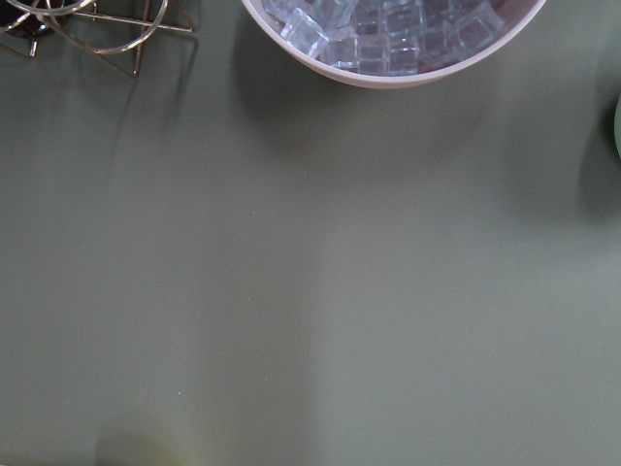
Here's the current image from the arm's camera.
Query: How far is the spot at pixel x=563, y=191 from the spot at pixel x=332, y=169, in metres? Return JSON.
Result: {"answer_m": 0.176}
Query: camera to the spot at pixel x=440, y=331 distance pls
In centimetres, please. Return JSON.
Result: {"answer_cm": 34.8}
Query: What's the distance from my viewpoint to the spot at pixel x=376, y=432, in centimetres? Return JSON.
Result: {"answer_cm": 35.3}
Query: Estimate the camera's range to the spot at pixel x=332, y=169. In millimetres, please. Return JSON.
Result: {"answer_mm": 351}
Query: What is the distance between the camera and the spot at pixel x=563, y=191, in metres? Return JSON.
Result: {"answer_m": 0.340}
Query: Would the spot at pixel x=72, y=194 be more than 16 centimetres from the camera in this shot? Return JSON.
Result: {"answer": true}
